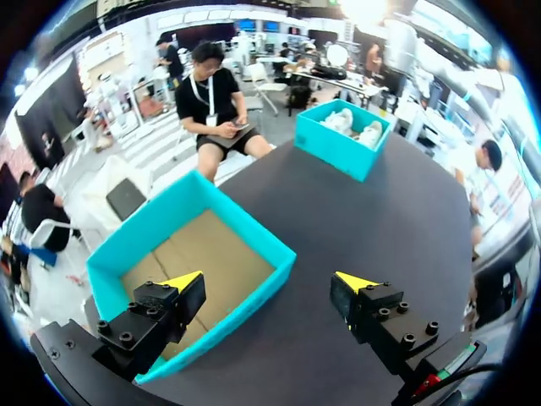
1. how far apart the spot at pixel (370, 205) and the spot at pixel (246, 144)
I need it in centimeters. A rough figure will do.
About 87 centimeters
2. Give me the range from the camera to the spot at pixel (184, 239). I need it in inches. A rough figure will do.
About 17 inches
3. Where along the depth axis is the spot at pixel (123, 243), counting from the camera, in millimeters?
About 310 millimeters
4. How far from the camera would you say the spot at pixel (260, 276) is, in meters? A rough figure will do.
About 0.38 meters
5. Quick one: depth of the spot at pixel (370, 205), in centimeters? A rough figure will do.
About 51 centimeters
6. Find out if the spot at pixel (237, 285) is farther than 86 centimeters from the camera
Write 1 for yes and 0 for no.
0
